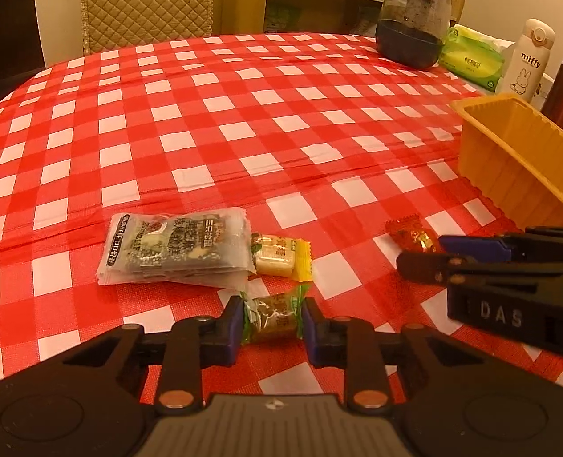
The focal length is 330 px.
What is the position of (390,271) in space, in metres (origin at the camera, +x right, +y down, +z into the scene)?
(0.070, 0.028, 0.205)

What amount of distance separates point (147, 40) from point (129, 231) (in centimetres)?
97.4

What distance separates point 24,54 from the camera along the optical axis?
5.897ft

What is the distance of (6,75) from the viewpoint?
1.841 meters

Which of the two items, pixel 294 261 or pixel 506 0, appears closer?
pixel 294 261

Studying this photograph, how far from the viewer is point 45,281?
16.3 centimetres

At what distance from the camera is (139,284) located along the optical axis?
0.175 m

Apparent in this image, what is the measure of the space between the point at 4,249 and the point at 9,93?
2.694 meters

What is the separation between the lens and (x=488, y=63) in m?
0.507

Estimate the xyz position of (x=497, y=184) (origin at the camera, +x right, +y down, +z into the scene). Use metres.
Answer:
(0.196, -0.039, 0.253)

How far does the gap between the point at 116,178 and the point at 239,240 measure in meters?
0.127

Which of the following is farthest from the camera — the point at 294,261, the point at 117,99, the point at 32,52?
the point at 32,52

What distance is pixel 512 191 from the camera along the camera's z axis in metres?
0.239

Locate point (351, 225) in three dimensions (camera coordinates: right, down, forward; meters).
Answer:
(0.049, -0.002, 0.227)

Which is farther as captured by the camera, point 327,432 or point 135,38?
point 135,38

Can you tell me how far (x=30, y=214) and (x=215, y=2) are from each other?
1201 millimetres

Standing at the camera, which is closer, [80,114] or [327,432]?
[327,432]

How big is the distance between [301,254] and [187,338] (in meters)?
0.116

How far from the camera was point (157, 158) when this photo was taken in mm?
249

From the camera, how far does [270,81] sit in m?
0.363

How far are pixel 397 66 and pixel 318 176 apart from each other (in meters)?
0.373

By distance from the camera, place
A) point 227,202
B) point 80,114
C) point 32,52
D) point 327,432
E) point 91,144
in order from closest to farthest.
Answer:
point 327,432
point 227,202
point 91,144
point 80,114
point 32,52

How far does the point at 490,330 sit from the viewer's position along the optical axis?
110 millimetres
